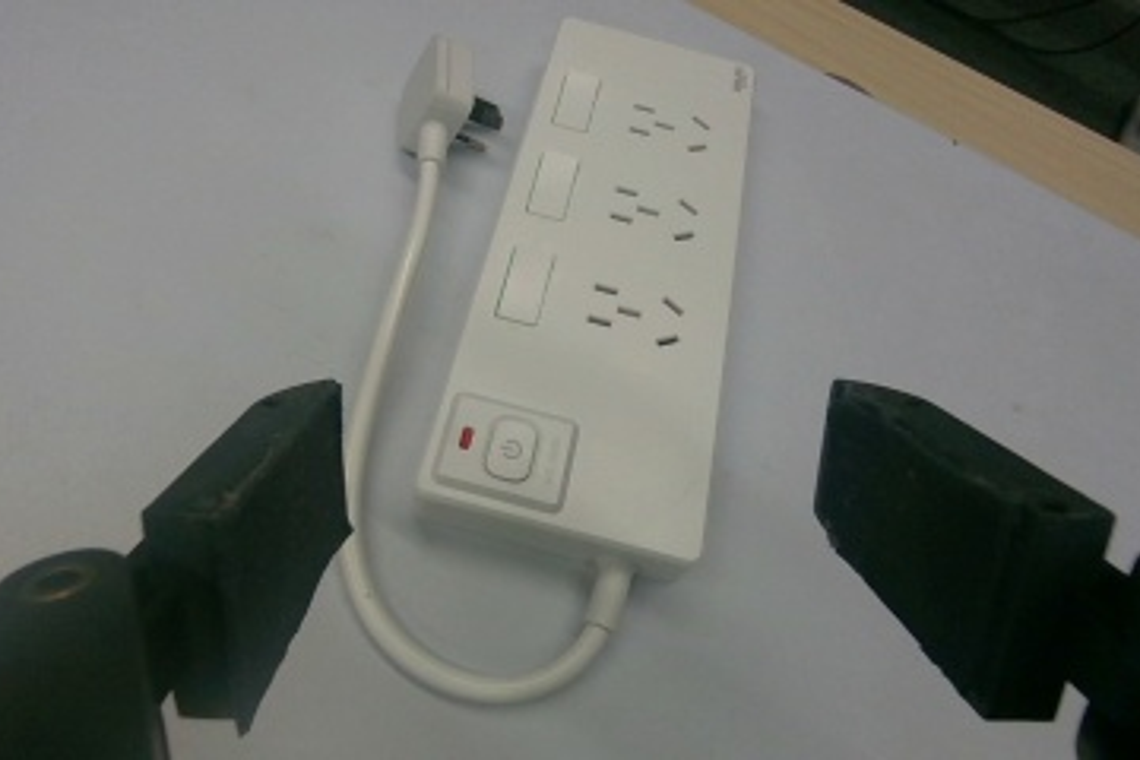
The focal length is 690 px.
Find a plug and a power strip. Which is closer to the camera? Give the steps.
Plug: at (441, 102), depth ≈ 24.9 cm
Power strip: at (571, 438), depth ≈ 20.5 cm
Comparison: 20.5 < 24.9
Answer: power strip
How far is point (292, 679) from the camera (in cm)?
19.1
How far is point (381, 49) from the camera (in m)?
0.300
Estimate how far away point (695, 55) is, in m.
0.284
